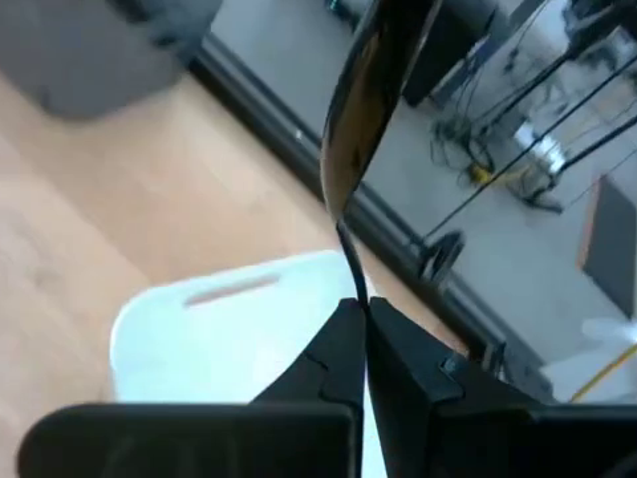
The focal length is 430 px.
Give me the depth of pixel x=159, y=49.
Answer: Approximately 29.0 cm.
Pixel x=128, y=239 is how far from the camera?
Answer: Its depth is about 26.9 cm.
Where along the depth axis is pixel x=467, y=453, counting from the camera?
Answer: Looks like 4.8 cm.
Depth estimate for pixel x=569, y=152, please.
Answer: Maybe 275.1 cm.
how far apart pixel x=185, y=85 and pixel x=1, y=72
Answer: It's about 12.6 cm.
